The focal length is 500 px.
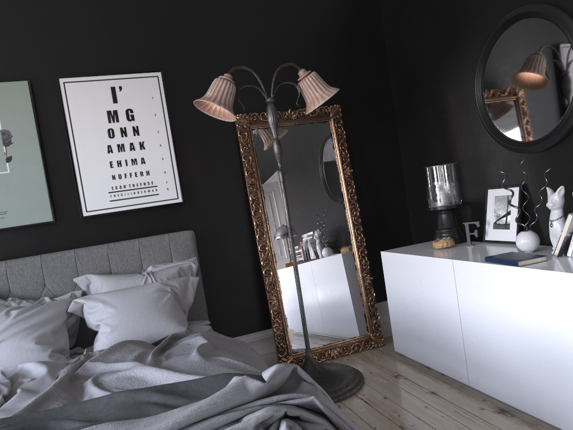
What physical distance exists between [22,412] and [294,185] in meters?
2.75

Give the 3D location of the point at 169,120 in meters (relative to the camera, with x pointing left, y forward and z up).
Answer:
(0.94, 3.99, 0.84)

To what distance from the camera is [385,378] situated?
12.1 ft

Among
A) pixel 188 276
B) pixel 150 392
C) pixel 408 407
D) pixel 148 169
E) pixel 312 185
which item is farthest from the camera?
pixel 312 185

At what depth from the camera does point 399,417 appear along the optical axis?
3056mm

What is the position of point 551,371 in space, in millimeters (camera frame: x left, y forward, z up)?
(-1373, 2571, -759)

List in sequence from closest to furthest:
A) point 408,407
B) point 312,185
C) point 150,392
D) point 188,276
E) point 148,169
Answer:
1. point 150,392
2. point 408,407
3. point 188,276
4. point 148,169
5. point 312,185

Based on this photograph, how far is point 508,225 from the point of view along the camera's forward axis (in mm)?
3465

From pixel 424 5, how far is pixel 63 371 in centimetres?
373

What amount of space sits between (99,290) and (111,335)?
1.73 ft

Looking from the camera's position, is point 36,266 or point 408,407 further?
point 36,266

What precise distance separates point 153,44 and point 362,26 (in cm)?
192

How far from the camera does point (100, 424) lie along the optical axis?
1796 millimetres

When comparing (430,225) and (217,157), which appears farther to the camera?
(430,225)

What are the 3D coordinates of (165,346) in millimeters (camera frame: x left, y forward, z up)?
(721, 2966, -725)

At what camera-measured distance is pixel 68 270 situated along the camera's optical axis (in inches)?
144

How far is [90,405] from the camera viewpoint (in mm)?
2028

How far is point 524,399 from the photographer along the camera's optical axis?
279 cm

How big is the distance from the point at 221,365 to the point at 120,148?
2144 millimetres

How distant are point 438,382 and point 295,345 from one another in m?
1.23

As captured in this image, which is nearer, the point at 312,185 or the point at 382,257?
the point at 382,257

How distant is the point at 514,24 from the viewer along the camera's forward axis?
10.5ft

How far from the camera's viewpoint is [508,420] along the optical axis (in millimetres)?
2824
